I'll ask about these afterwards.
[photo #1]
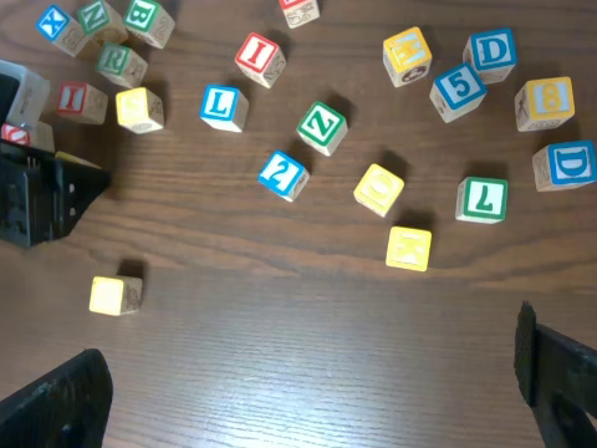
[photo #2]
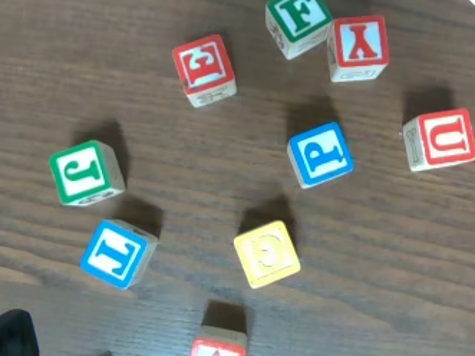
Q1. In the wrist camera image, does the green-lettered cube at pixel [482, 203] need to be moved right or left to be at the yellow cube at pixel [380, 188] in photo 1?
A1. left

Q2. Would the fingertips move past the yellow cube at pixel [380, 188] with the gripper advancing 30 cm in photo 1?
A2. yes

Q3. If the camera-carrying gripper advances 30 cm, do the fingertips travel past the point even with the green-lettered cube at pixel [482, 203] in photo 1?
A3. yes

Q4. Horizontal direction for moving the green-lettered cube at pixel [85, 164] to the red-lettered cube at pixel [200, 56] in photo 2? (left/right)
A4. right

